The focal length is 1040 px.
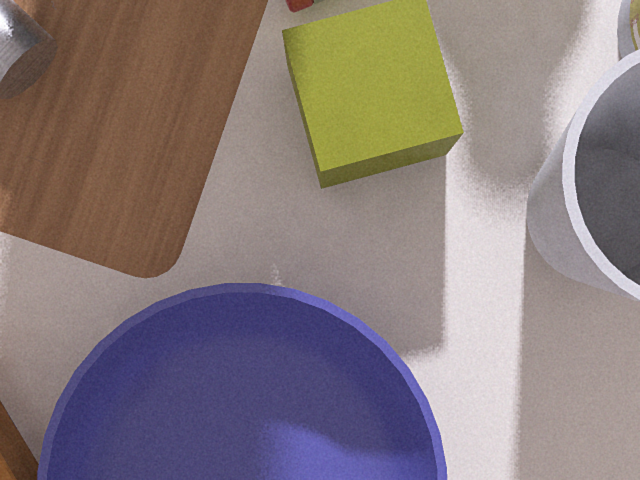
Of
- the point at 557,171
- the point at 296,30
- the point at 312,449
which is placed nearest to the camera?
the point at 557,171

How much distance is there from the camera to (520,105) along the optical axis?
0.360 meters

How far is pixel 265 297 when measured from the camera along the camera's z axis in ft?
1.074

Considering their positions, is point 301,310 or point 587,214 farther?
point 587,214

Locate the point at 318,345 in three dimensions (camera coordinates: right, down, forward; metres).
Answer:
(0.000, 0.035, 0.341)

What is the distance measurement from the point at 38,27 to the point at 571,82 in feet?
0.599

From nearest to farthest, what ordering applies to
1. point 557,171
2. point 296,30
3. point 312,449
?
point 557,171
point 296,30
point 312,449

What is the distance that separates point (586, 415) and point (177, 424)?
0.139 meters

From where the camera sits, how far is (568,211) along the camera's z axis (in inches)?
10.11

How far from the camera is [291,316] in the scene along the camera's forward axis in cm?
33.5

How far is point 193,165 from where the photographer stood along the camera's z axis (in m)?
0.359

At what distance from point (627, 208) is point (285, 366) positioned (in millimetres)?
128

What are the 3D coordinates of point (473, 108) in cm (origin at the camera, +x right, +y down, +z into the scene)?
(5.3, -4.6, 36.0)

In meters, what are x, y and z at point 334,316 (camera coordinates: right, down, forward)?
(0.005, 0.024, 0.325)

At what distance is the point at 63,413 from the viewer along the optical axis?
12.71 inches

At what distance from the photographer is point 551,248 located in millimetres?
318

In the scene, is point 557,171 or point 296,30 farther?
point 296,30

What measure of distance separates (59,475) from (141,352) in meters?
0.046

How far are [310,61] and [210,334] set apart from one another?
3.76 inches

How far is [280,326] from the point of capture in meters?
0.340

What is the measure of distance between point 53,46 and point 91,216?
0.059 meters

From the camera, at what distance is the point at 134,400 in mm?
343

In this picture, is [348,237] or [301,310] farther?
[348,237]
